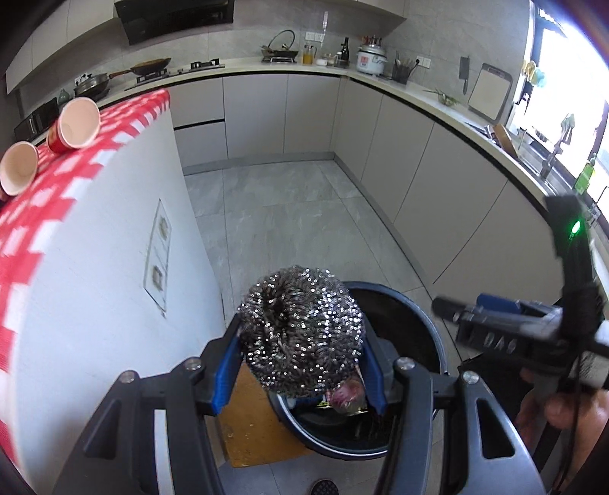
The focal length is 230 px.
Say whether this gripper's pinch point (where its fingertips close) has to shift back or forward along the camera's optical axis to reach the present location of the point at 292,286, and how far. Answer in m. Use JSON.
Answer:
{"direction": "back", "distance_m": 0.032}

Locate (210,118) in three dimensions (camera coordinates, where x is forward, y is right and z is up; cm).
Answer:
(130.6, -59.2, 95.7)

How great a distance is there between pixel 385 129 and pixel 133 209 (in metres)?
1.310

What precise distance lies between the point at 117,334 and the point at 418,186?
1.219 meters

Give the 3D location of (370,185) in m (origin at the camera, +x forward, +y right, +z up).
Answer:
(1.429, 0.479, 0.487)

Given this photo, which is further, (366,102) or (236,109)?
(236,109)

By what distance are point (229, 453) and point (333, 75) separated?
1.983 metres

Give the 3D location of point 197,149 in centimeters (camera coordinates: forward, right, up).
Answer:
(146.1, -73.2, 80.3)

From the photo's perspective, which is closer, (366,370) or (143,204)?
(366,370)

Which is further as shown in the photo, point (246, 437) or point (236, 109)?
point (236, 109)

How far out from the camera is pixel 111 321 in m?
0.158

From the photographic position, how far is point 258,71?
1150 millimetres

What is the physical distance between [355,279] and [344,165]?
0.995 m

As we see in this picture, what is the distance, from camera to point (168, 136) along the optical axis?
393mm

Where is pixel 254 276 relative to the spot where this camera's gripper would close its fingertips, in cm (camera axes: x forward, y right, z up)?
(97.8, -20.5, -4.6)

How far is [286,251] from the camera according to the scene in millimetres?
1222

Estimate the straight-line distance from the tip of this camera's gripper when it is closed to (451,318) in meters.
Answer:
0.119

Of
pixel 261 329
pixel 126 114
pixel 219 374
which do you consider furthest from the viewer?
pixel 126 114

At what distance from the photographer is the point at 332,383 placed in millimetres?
82

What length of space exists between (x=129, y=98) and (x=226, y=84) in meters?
0.682

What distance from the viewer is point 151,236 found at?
0.299 meters

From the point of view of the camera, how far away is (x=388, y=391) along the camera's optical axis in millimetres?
63

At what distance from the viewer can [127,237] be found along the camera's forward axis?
217 mm

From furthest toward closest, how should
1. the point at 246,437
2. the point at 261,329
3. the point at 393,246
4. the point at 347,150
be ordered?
the point at 347,150
the point at 393,246
the point at 246,437
the point at 261,329

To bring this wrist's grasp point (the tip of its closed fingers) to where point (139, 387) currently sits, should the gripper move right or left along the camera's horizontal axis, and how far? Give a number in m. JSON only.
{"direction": "left", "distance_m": 0.055}

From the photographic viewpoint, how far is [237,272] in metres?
1.117

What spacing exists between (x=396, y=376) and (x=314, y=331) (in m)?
0.036
